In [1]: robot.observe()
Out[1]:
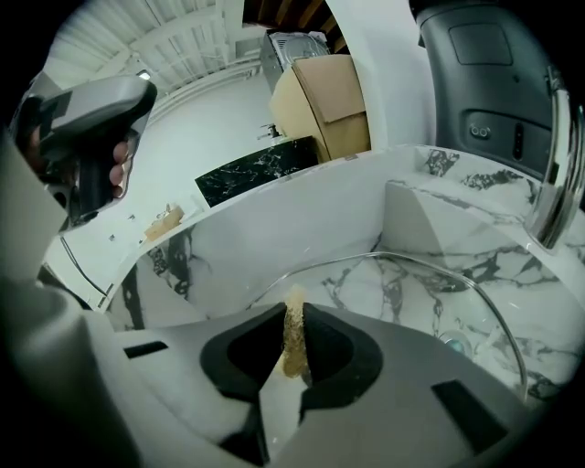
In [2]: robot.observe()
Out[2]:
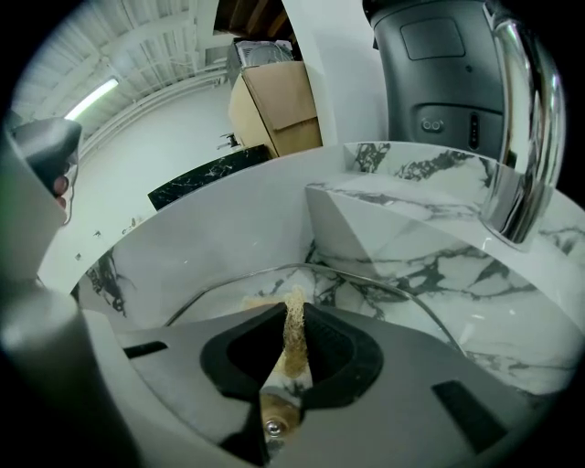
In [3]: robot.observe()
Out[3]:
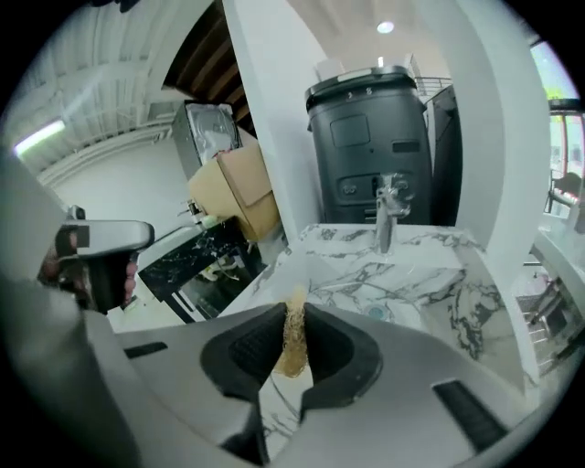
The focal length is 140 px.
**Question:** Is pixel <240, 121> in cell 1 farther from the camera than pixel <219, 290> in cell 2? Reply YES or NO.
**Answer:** YES

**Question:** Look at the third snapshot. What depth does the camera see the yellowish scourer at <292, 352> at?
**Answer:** 95 mm

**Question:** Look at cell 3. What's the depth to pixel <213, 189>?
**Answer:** 644 mm

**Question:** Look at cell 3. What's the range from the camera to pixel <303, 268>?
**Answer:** 366 mm

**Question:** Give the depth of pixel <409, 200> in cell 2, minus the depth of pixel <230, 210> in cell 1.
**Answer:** -28 mm

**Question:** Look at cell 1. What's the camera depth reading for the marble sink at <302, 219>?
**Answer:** 150 mm

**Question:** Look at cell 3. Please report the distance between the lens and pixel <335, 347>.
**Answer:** 66 mm

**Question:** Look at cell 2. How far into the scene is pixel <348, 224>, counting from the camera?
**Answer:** 134 mm

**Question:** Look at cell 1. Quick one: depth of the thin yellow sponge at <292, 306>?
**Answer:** 102 mm

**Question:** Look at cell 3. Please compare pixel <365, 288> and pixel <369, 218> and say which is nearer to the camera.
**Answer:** Pixel <365, 288>

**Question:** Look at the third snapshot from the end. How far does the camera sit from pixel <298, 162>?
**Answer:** 539 mm

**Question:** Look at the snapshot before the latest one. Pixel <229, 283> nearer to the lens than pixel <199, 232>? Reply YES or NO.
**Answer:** NO

